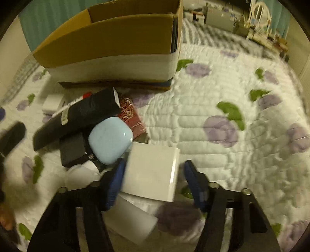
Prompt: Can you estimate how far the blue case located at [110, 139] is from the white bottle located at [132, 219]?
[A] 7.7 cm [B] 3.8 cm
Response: [A]

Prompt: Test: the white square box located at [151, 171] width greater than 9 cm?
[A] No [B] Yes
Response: [A]

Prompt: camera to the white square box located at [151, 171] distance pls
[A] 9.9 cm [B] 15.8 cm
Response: [A]

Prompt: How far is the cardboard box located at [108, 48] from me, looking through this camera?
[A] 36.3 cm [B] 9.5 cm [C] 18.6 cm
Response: [B]

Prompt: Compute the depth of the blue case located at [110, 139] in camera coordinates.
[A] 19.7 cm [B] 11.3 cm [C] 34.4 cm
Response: [B]

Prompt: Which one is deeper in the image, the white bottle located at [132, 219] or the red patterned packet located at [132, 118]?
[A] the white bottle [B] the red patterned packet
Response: [B]

